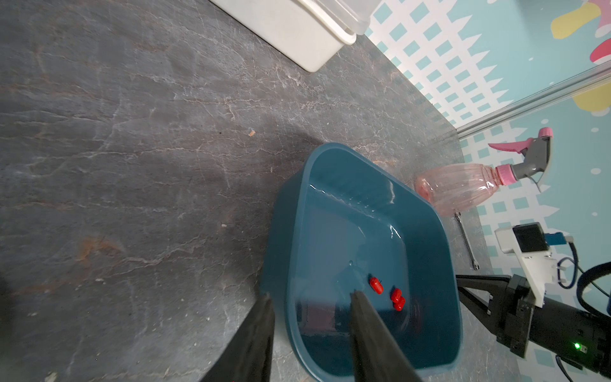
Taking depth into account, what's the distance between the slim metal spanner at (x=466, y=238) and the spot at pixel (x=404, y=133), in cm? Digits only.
28.3

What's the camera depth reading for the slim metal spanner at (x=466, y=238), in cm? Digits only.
50.3

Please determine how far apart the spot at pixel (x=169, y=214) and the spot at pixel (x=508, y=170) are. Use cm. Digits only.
44.1

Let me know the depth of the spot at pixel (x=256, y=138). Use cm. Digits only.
21.3

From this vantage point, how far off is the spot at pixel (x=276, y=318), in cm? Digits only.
13.8

